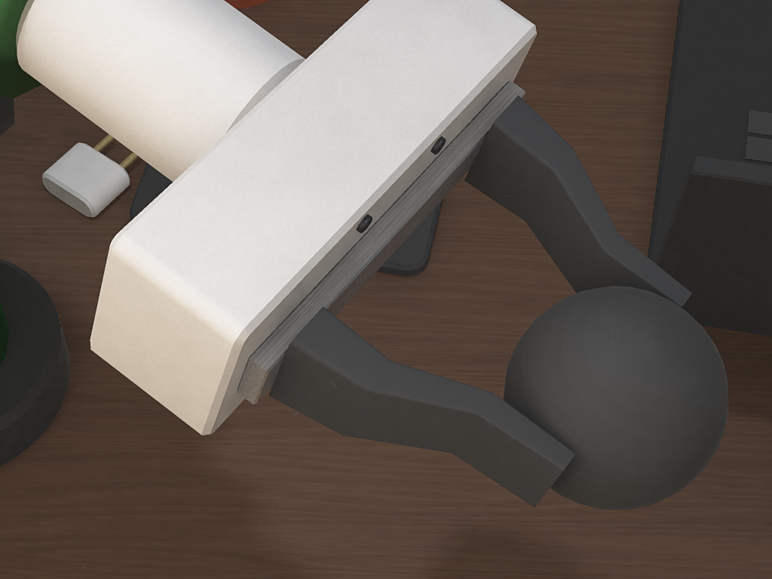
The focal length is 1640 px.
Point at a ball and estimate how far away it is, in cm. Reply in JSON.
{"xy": [622, 394], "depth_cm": 39.1}
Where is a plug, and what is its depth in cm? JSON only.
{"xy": [88, 177], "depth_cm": 86.8}
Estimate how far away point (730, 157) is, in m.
0.883
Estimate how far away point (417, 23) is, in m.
0.434
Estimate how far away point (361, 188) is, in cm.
40.0
